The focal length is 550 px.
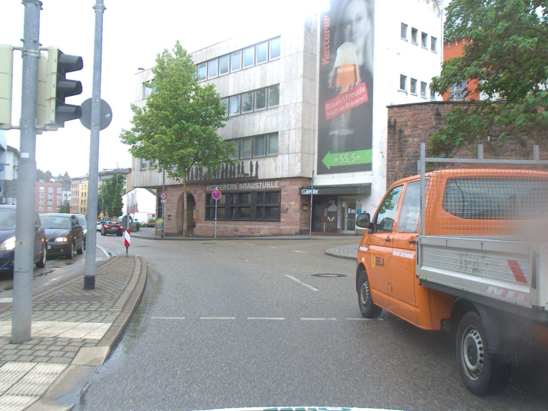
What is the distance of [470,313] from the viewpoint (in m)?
5.32

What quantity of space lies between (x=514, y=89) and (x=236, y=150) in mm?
23043

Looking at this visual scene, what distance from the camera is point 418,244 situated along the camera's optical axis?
6001mm

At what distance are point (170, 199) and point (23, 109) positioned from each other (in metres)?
44.9

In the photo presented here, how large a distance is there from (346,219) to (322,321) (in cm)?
3128

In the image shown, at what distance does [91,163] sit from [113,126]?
2.77ft

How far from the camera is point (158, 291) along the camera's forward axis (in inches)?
436

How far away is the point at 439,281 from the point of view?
17.2 feet

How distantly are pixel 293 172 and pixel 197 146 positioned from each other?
7014mm

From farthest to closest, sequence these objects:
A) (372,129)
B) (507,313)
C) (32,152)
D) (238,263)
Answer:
(372,129) > (238,263) > (32,152) > (507,313)

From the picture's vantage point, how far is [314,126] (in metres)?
38.4

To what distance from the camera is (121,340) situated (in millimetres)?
6613

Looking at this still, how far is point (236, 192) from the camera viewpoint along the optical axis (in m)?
43.3

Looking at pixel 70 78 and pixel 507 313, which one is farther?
pixel 70 78

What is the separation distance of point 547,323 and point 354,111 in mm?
33256

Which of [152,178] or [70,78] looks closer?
[70,78]

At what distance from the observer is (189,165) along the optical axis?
44.6 metres

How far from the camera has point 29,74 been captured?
6080mm

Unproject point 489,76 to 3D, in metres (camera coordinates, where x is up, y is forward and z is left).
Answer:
(3.67, 16.44, -6.44)

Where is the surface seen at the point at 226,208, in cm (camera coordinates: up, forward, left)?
(-25, 4422, 381)

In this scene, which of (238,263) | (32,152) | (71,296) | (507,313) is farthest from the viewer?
(238,263)

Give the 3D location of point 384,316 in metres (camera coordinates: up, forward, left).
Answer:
(-1.40, 7.32, -1.46)

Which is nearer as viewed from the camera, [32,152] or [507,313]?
[507,313]
